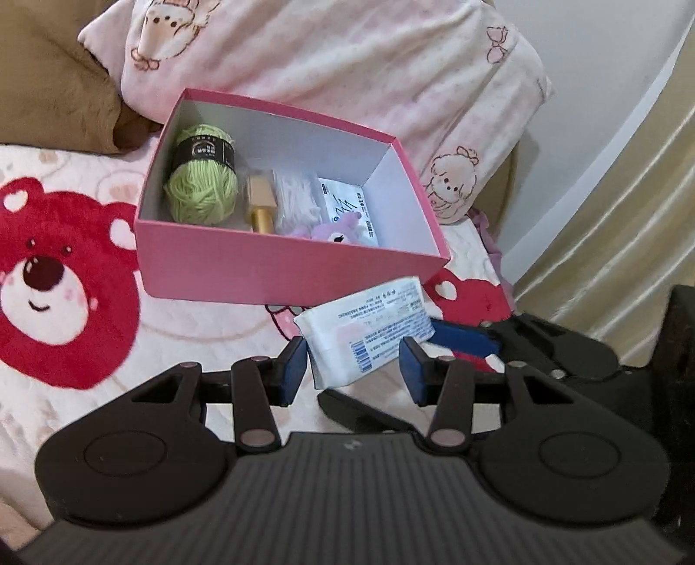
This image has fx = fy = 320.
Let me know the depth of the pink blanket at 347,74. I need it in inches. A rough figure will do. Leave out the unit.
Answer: 14
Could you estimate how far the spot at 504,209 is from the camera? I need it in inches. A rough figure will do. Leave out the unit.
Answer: 31
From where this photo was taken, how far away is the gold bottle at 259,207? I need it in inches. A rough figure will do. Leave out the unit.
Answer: 14
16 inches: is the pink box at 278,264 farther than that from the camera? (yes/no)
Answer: no
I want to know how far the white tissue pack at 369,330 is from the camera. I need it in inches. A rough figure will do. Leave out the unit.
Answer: 6
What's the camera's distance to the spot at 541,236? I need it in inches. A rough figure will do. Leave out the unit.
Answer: 36
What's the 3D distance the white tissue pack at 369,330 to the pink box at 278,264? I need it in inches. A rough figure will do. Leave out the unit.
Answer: 5
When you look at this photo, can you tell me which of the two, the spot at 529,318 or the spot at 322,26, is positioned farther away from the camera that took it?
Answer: spot at 322,26
